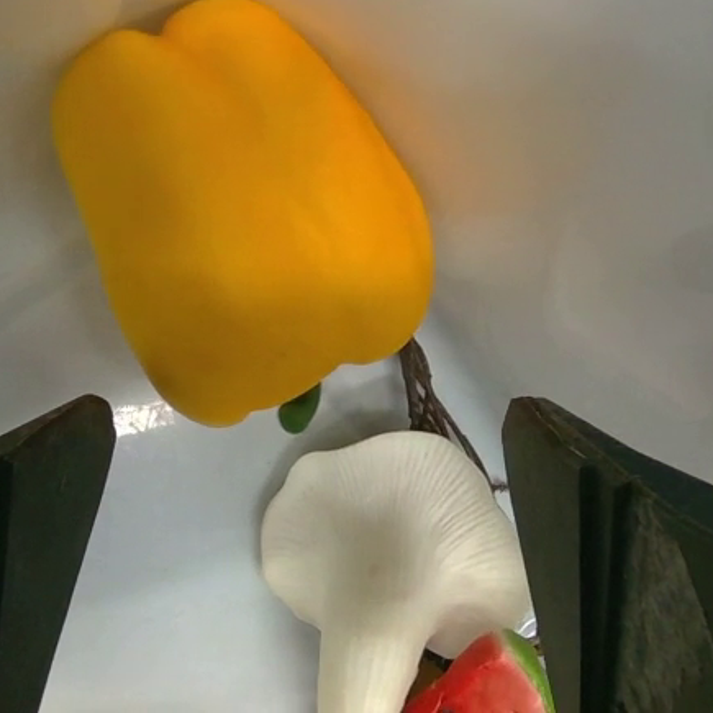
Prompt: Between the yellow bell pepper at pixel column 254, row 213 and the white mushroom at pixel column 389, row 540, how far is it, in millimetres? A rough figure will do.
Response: 100mm.

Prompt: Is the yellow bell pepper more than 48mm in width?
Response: Yes.

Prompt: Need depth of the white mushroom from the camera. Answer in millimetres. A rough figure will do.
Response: 193mm.

